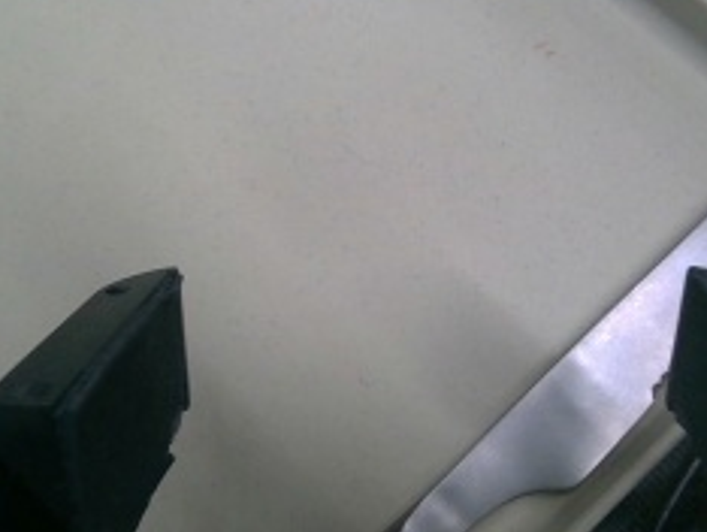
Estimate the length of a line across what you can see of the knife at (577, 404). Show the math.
Actual size ≈ 2.0 cm
Edge pixels: (547, 374), (615, 442)
Size in pixels = √((615 − 547)² + (442 − 374)²) = 96 px
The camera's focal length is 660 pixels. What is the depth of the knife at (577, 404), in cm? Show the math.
Depth = focal length × actual size ÷ size in pixels = 660 × 2.0 ÷ 96 = 13.8 cm
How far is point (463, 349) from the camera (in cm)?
15.2
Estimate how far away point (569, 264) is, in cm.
15.3
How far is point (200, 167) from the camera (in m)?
0.167
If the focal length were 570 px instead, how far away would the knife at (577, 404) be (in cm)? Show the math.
Depth = focal length × actual size ÷ size in pixels = 570 × 2.0 ÷ 96 = 11.9 cm
